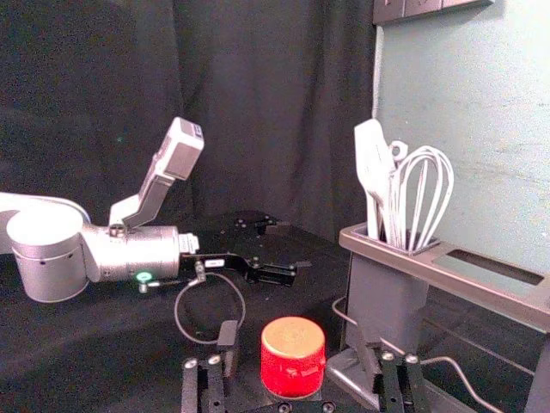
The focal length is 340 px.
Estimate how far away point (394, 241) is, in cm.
29.1
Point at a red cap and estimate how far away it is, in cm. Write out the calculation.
Pixel: (293, 357)
Opposite edges: (260, 357), (326, 357)
Apparent size = 326 - 260 = 66 px
Physical size ≈ 2.9 cm
Distance from the camera = focal length * physical size / apparent size = 340 * 2.9 / 66 = 14.9 cm
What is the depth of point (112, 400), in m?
0.330
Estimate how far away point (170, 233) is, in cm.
36.0
